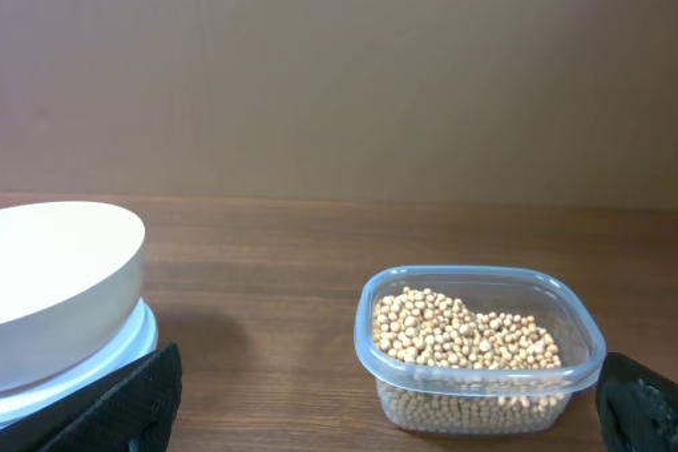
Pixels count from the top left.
[request] Before grasping the bowl located at <56, 250>, does the gripper need to go left? Answer in JSON.
[reply] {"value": true}
[request] Robot self-check: advance 160 millimetres in gripper direction; still short of the bowl located at <56, 250>? Answer in JSON.
[reply] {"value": true}
